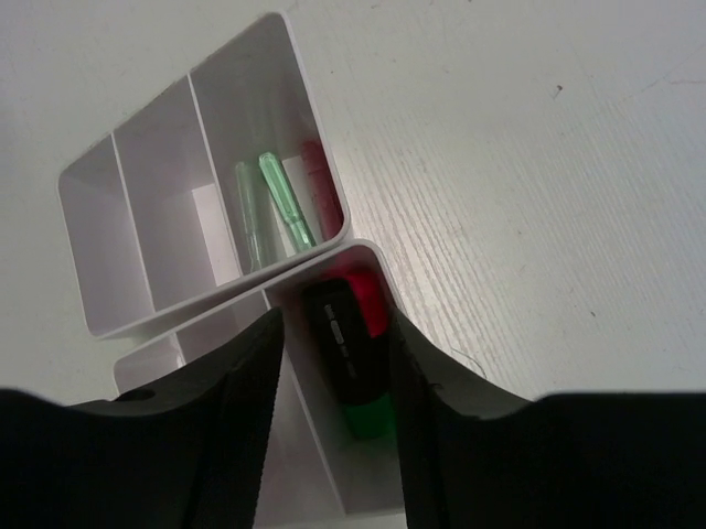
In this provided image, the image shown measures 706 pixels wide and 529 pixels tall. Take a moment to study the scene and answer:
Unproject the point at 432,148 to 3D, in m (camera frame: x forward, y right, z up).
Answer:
(0.292, 0.054, 0.083)

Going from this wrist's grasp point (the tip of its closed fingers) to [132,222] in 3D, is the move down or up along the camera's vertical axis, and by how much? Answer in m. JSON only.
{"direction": "up", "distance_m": 0.040}

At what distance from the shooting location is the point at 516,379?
273 millimetres

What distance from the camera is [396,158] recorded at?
0.29 m

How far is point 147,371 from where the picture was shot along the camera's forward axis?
0.24 m

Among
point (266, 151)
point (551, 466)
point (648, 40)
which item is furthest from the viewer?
point (648, 40)

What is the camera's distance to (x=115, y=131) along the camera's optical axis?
20.6 centimetres

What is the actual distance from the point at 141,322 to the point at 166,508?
151mm

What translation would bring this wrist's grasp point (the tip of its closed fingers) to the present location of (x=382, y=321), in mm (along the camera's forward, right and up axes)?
(50, 20, -7)

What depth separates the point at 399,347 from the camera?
0.389 ft

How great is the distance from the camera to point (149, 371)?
0.805ft

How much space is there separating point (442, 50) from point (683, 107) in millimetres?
165

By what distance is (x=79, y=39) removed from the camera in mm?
314

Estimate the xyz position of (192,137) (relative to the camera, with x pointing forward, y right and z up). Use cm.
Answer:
(22.8, -8.5, 7.1)

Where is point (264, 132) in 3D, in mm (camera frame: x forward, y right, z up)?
(248, -51, 80)

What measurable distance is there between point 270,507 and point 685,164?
1.061ft

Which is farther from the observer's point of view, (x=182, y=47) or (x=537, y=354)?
(x=182, y=47)

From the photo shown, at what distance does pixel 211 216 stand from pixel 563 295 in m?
0.24

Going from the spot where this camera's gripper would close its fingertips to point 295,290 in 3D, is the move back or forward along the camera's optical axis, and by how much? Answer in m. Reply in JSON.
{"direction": "forward", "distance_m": 0.043}

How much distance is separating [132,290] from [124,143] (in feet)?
0.32

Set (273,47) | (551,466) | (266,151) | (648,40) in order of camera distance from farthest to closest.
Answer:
(648,40) > (266,151) > (273,47) > (551,466)

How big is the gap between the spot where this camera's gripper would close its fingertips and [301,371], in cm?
3.9

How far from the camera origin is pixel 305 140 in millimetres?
275

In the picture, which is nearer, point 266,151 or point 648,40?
point 266,151

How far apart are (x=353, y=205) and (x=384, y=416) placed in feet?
0.48

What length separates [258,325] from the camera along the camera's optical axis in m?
0.13

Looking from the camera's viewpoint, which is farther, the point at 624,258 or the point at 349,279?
the point at 624,258
